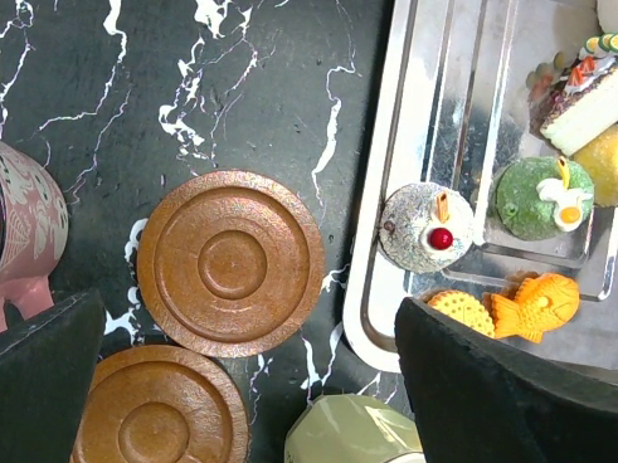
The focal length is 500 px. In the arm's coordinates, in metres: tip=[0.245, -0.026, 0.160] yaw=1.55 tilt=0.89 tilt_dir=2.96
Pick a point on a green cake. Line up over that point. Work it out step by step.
Green cake: at (545, 194)
Where the gripper would land: (204, 274)
Offset right in the image ≈ 0.200 m
Offset up in the image ≈ 0.048 m
Image right, in the arm's axes = (cos(yaw), sin(yaw)) = (cos(1.55), sin(1.55)) = (0.021, 1.000)
Image up, in the arm's axes = (-sin(yaw), cos(yaw)) = (-1.000, 0.021)
Move = offset right * image right + offset up * image up = 0.200 * (0.021, 1.000) + 0.048 * (-1.000, 0.021) = (-0.044, 0.201) m
Goal = tip + move = (0.245, -0.026) + (-0.044, 0.201) = (0.201, 0.175) m
Length of the move = sqrt((-0.044)^2 + 0.201^2) = 0.206 m
Lined up before moving (within 0.02 m)? 0.206 >= 0.02, so no
